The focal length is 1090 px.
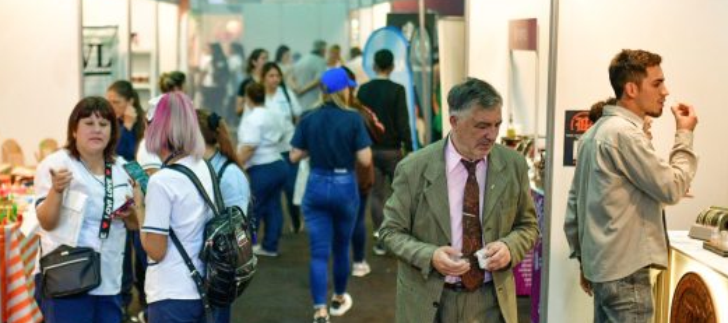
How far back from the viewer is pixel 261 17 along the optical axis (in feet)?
59.3

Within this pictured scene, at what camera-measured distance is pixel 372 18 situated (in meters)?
13.6

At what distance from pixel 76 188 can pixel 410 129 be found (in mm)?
4234

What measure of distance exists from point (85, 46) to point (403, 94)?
2312mm

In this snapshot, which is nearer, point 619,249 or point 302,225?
point 619,249

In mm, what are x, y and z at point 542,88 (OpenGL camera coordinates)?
(1174, 478, -7326)

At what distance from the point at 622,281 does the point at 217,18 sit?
14.6 metres

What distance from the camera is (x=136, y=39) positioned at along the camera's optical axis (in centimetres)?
1043

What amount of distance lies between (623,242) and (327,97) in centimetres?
270

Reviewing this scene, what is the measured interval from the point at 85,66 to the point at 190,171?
173 inches

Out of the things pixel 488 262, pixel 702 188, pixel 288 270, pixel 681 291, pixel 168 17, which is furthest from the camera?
pixel 168 17

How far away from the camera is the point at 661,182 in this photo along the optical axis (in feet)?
12.1

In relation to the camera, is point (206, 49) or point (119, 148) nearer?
point (119, 148)

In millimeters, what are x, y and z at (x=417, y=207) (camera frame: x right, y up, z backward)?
(164, -144, -3413)

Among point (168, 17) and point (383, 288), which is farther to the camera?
point (168, 17)

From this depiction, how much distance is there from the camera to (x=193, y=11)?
52.8 ft

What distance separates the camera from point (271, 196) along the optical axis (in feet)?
25.9

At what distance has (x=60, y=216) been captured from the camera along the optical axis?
4017 millimetres

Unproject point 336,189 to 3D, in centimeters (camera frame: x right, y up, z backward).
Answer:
(-16, -16, -605)

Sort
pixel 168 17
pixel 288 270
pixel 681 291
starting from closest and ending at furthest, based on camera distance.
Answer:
pixel 681 291 → pixel 288 270 → pixel 168 17

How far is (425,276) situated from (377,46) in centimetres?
620

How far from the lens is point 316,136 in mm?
6008

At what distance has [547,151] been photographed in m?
5.14
